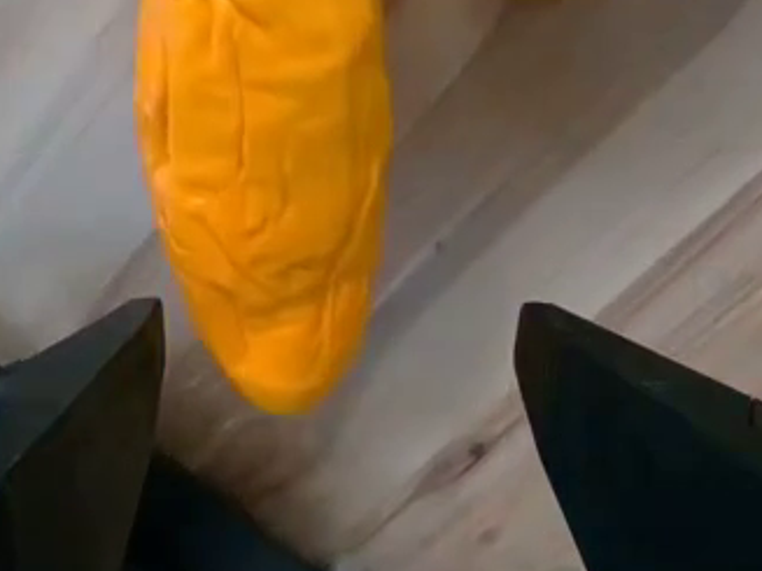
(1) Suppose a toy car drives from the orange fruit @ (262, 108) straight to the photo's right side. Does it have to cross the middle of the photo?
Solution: yes
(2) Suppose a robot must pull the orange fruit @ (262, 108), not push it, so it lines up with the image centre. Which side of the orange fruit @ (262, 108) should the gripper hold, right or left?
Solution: right
